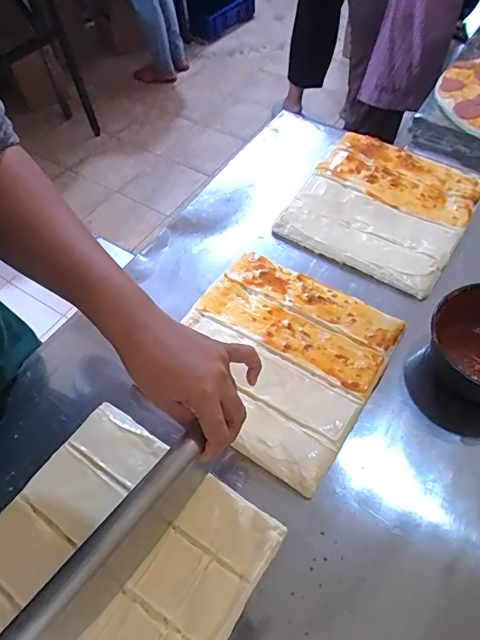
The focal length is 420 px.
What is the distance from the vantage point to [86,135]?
216.5cm

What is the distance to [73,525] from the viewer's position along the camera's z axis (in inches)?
15.98

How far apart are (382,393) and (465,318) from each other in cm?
14.1

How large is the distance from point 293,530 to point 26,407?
339 mm

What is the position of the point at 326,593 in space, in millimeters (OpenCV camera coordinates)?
(81, 259, 383)

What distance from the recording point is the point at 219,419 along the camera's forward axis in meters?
0.345

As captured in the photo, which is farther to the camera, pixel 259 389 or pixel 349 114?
pixel 349 114

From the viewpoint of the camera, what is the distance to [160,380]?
0.347 m

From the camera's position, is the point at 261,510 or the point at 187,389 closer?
the point at 187,389

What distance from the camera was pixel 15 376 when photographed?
0.526 meters

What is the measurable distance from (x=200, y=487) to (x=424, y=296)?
383mm

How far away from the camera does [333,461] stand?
1.440ft

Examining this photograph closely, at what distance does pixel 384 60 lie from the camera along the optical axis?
1.198 meters

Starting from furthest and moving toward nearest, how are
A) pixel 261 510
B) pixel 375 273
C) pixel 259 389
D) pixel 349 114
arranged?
1. pixel 349 114
2. pixel 375 273
3. pixel 259 389
4. pixel 261 510

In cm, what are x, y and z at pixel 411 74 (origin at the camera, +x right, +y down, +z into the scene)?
(46.6, -66.3, 117.7)

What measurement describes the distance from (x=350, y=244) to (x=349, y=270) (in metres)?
0.037

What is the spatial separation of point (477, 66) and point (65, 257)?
3.032 feet

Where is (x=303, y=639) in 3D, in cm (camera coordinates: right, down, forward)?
(5.7, 28.7, 36.2)

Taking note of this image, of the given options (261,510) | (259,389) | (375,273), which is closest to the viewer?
(261,510)

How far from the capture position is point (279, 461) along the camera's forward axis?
1.440 ft

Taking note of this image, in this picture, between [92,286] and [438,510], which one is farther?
[438,510]

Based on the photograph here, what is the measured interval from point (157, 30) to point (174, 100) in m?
0.304

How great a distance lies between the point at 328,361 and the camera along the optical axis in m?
0.508
